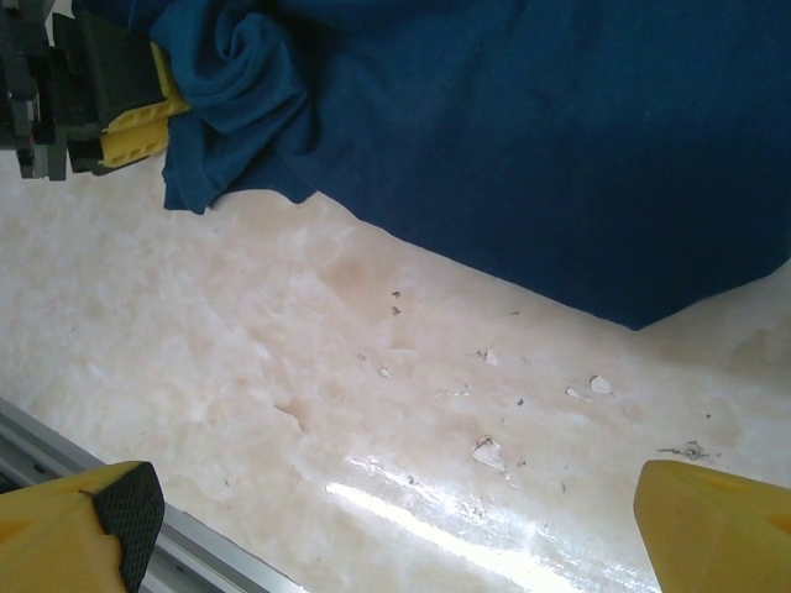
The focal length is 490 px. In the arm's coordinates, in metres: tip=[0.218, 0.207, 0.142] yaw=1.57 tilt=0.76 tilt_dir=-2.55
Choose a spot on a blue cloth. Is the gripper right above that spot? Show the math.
Blue cloth: pixel (588, 151)
Spot straight below the gripper: (541, 426)
Offset right in the image ≈ 0.028 m
Offset up in the image ≈ 0.117 m
Image right, in the arm's axes = (cos(yaw), sin(yaw)) = (cos(1.57), sin(1.57)) = (0.001, 1.000)
Image up, in the arm's axes = (-sin(yaw), cos(yaw)) = (-1.000, 0.001)
Move = offset right · image right + offset up · image up = 0.028 · (0.001, 1.000) + 0.117 · (-1.000, 0.001) = (-0.117, 0.028) m
Goal = tip + move = (0.218, 0.207) + (-0.117, 0.028) = (0.101, 0.235) m
Length of the move = √((-0.117)² + 0.028²) = 0.120 m
Lined up (within 0.02 m)? 0.120 ≥ 0.02, so no
